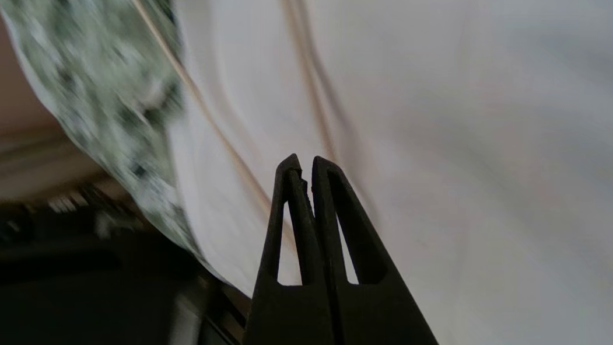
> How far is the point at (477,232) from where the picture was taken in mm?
123
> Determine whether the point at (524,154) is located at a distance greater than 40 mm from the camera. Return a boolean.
True
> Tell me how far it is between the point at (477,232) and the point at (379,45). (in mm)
67
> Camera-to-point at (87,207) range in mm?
707
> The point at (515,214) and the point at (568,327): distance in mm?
39
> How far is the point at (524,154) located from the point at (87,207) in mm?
779
